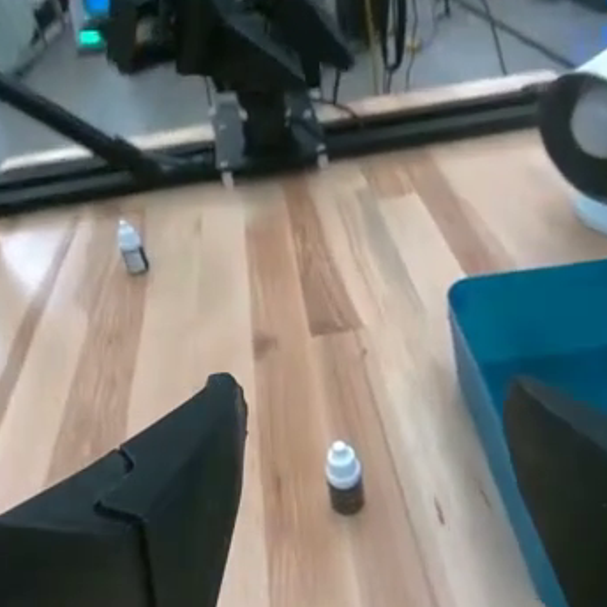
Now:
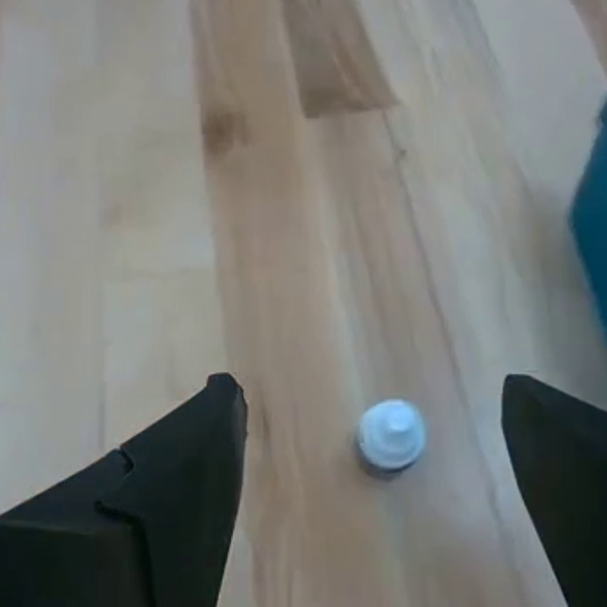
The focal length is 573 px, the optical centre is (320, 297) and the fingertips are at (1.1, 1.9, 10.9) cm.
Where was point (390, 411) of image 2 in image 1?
[340, 450]
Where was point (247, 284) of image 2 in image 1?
[274, 418]
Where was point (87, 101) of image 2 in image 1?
[190, 334]
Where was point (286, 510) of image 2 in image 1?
[288, 530]
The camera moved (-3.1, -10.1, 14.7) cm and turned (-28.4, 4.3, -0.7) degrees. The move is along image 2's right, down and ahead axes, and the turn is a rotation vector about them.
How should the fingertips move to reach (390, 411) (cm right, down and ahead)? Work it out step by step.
Same point in image 1: (340, 450)
Lens distortion: small
Corrected for the turn = (340, 450) rotated by (28.4, -4.3, 0.7) degrees = (296, 160)
Parallax in y = 160 - 411 = -251 px
Pixels from centre = 160 - 297 = -137 px
Depth = (focal length · move down - pixels from centre · move ahead) / parallax = (573 · (-10.1) - (-137) · 14.7) / (-251) = (-5787.3 - (-2013.9)) / (-251) = -3773.4 / (-251) = 15.0 cm
Right of the camera = (x - centre x) · depth / focal length = (390 - 320) · 15.0 / 573 = 1.8 cm
Down from the camera = (y - centre y) · depth / focal length = (411 - 297) · 15.0 / 573 = 3.0 cm
Offset = (right, down, depth) - fingertips = (1.8, 3.0, 15.0) - (1.1, 1.9, 10.9) = (0.7, 1.1, 4.1) cm
If I closed now, would that point be between the fingertips? no
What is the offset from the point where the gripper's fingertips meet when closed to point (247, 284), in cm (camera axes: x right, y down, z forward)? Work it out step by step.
Same point in image 1: (274, 418)
Lens distortion: small
Corrected for the turn = (274, 418) rotated by (28.4, -4.3, 0.7) degrees = (228, 126)
Parallax in y = 126 - 284 = -158 px
Pixels from centre = 126 - 297 = -171 px
Depth = (focal length · move down - pixels from centre · move ahead) / parallax = (573 · (-10.1) - (-171) · 14.7) / (-158) = (-5787.3 - (-2513.7)) / (-158) = -3273.6 / (-158) = 20.7 cm
Right of the camera = (x - centre x) · depth / focal length = (247 - 320) · 20.7 / 573 = -2.6 cm
Down from the camera = (y - centre y) · depth / focal length = (284 - 297) · 20.7 / 573 = -0.5 cm
Offset = (right, down, depth) - fingertips = (-2.6, -0.5, 20.7) - (1.1, 1.9, 10.9) = (-3.7, -2.4, 9.8) cm
If I closed now, would that point be between the fingertips? no
